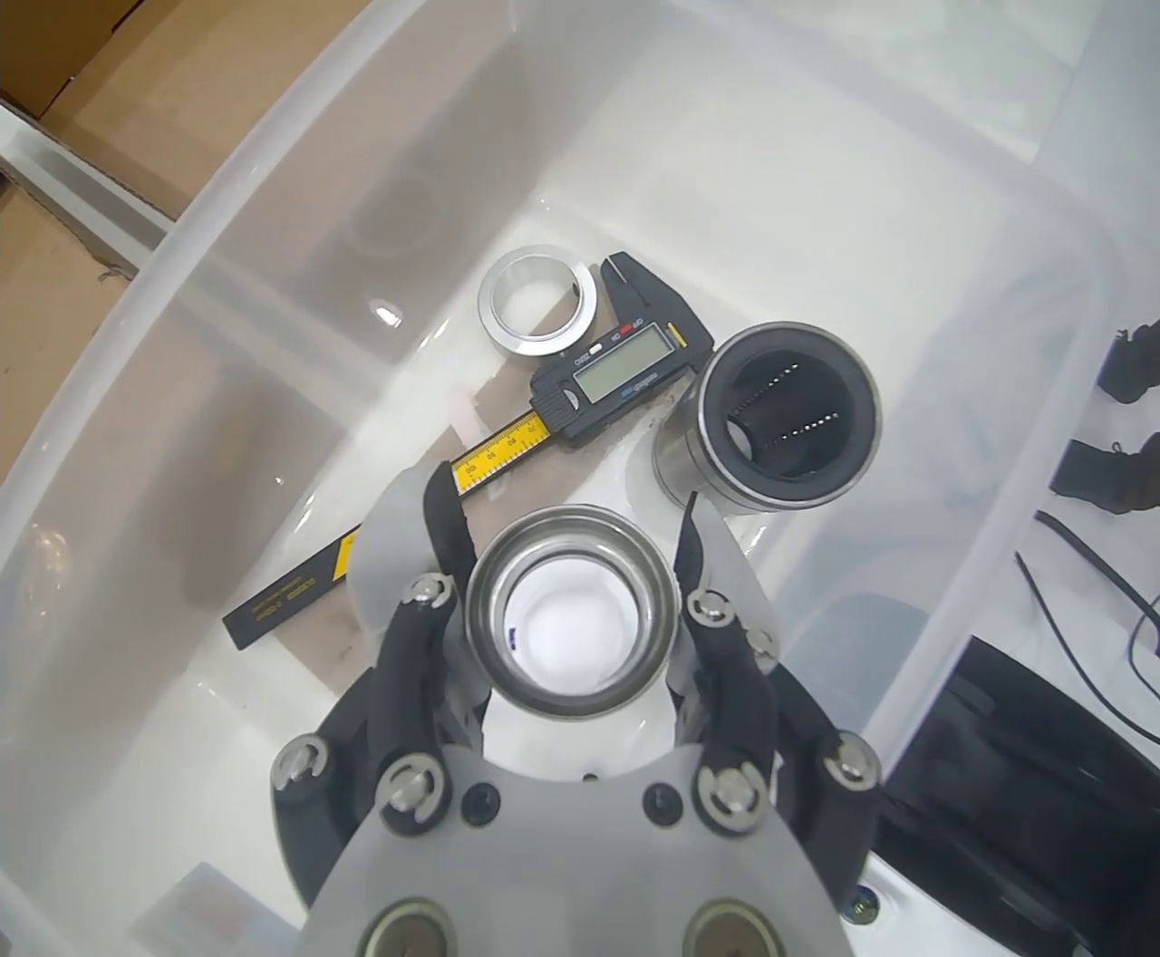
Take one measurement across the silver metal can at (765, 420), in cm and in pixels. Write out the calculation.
Physical span ≈ 5.0 cm
Endpoints: (757, 327), (773, 510)
Span in the image = √((773 − 757)² + (510 − 327)²) = 184 px
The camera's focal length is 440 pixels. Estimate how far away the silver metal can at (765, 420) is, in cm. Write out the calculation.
Distance from the camera = focal length × physical span / span in the image = 440 × 5.0 / 184 = 12.0 cm
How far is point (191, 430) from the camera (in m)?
0.117
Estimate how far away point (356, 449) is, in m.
0.189
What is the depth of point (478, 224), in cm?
17.7
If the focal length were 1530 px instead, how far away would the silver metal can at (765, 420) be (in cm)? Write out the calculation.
Distance from the camera = focal length × physical span / span in the image = 1530 × 5.0 / 184 = 41.6 cm
